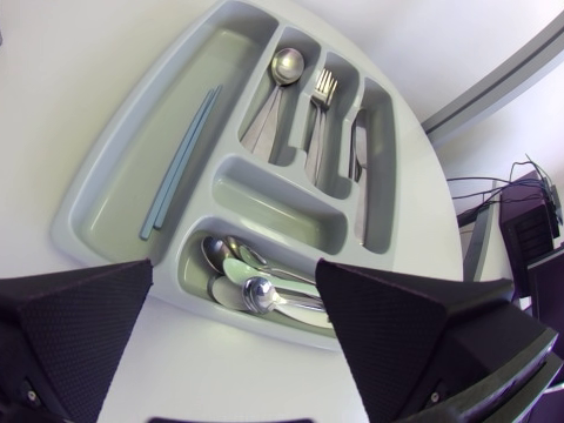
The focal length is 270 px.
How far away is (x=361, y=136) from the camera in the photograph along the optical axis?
0.357m

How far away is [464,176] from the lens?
2.771 ft

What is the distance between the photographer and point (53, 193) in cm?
15.7

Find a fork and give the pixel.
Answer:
(322,87)

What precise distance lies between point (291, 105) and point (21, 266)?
1.042ft

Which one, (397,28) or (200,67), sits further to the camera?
(397,28)

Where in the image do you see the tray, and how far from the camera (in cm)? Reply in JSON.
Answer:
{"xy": [266, 193], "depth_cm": 23.0}

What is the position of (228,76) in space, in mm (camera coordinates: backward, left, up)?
(-281, 58, 158)

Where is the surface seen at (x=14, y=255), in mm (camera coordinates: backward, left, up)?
(-126, 202, -39)

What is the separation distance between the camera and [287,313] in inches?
8.68

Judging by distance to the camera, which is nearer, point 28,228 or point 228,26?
point 28,228

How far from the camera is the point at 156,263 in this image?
165 mm

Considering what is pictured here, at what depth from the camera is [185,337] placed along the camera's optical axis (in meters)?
0.181

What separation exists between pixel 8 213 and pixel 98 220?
0.087 m

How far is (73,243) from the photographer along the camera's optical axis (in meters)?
0.133

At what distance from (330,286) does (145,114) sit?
8.11 inches

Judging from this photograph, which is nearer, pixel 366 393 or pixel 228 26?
pixel 366 393

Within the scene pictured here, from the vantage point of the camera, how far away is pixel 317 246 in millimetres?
246

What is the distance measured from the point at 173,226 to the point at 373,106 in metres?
0.335
